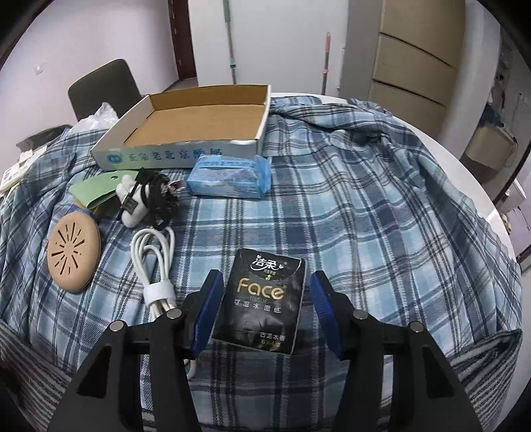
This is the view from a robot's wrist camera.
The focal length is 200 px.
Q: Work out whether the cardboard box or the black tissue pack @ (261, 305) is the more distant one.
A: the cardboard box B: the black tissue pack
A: A
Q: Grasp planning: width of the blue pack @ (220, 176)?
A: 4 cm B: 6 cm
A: A
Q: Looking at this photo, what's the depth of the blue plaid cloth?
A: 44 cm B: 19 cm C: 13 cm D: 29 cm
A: B
